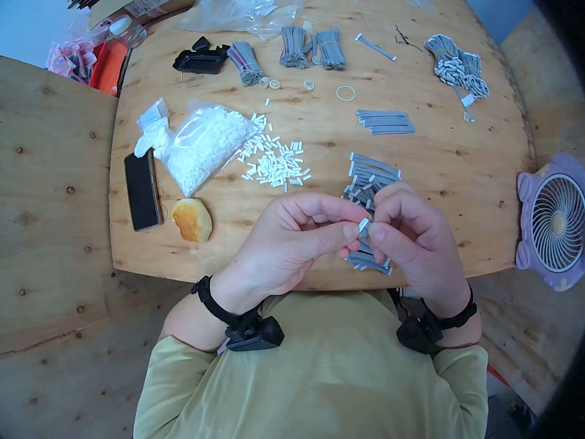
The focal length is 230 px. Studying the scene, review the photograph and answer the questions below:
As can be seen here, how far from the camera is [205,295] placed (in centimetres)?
20.8

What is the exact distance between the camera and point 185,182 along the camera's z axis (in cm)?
33.6

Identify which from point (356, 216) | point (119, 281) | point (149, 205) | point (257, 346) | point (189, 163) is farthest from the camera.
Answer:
point (119, 281)

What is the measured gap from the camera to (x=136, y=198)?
1.194 feet

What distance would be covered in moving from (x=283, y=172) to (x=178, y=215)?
0.599 feet

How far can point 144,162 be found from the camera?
35.4 cm

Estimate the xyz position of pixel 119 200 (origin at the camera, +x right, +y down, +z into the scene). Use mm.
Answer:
(-377, -41, 384)

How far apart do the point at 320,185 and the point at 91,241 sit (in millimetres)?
488

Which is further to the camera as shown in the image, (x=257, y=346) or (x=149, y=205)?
(x=149, y=205)

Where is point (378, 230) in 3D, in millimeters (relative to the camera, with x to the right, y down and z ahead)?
(68, 9, 169)

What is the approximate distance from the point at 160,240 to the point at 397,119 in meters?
0.486

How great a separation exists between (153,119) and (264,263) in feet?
1.288

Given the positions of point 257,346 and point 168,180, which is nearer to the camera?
point 257,346

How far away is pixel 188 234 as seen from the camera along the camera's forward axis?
0.333 meters

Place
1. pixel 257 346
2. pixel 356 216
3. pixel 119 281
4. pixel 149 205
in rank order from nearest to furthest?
pixel 356 216, pixel 257 346, pixel 149 205, pixel 119 281

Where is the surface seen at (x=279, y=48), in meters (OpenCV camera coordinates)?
(-0.012, -0.328, 0.342)

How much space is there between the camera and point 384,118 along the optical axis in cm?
32.9

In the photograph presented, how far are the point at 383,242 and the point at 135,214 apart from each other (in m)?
0.431

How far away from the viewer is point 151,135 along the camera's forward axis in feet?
1.135

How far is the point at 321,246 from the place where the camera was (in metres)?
0.168

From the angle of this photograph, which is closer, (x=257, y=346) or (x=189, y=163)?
(x=257, y=346)

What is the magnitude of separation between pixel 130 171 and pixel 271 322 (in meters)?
0.398

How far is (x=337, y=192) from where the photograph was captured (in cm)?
34.7
